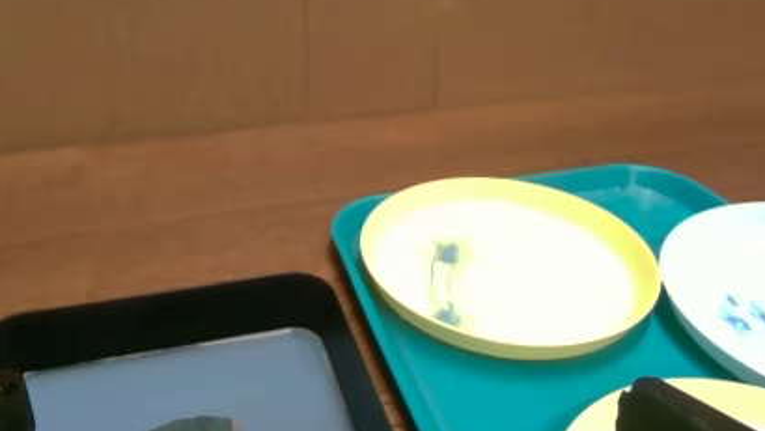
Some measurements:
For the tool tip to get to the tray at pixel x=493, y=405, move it 8.5 centimetres right, 16.2 centimetres down and 15.7 centimetres forward.
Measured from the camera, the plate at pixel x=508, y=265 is 40.5 centimetres away.
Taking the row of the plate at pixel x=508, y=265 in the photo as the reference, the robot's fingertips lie below it.
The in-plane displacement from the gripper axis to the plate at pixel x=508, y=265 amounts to 12.1 centimetres right and 15.1 centimetres down.
